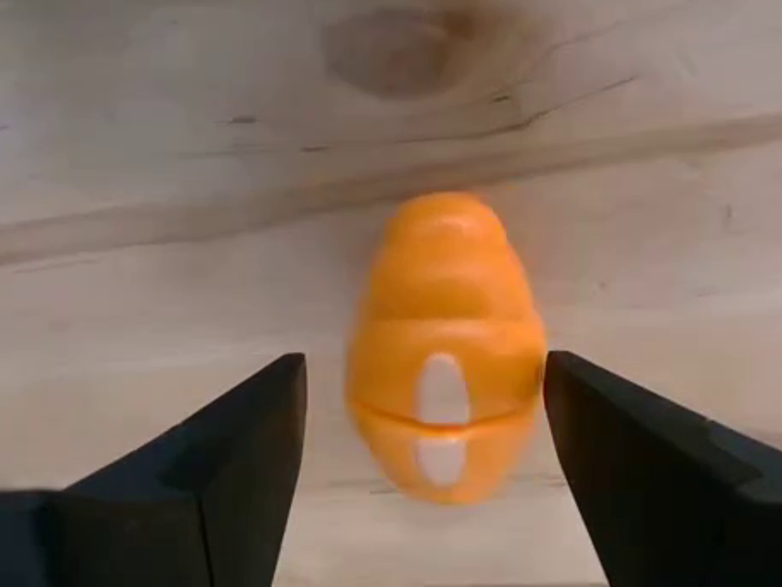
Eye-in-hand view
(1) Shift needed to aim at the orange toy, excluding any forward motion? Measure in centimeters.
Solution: 0.2 centimetres to the right, 0.3 centimetres up
